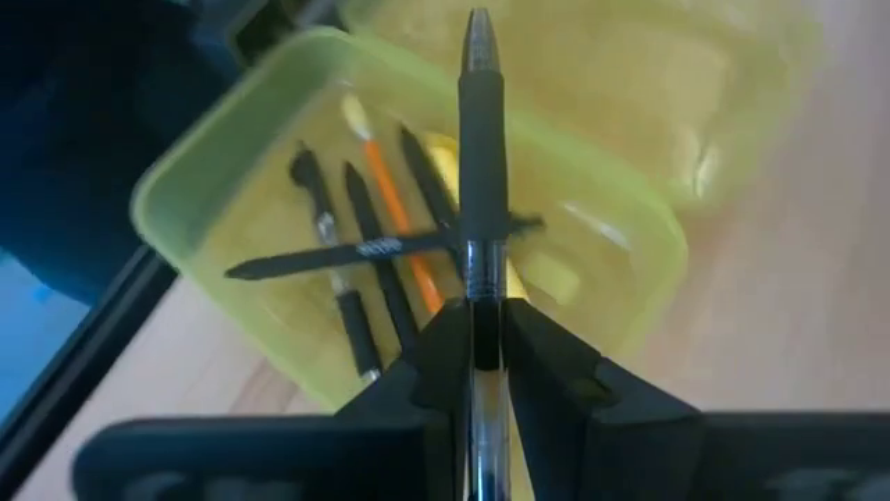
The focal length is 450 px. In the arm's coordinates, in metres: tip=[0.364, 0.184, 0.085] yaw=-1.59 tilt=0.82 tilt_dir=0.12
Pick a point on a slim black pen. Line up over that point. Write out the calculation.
Slim black pen: at (476, 183)
Spot straight below the gripper: (487, 328)
Gap right in the picture ≈ 0.000 m
Gap up in the picture ≈ 0.027 m
Picture right, in the arm's axes = (cos(yaw), sin(yaw)) = (cos(-1.59), sin(-1.59)) = (-0.019, -1.000)
Picture up, in the arm's axes = (-sin(yaw), cos(yaw)) = (1.000, -0.019)
Move = gap right · picture right + gap up · picture up = 0.000 · (-0.019, -1.000) + 0.027 · (1.000, -0.019) = (0.027, -0.001) m
Target = tip + move = (0.364, 0.184) + (0.027, -0.001) = (0.391, 0.183) m
Distance to move = √(0.027² + (-0.001)²) = 0.027 m
Lined up before the move (within 0.02 m)? 0.027 ≥ 0.02, so no
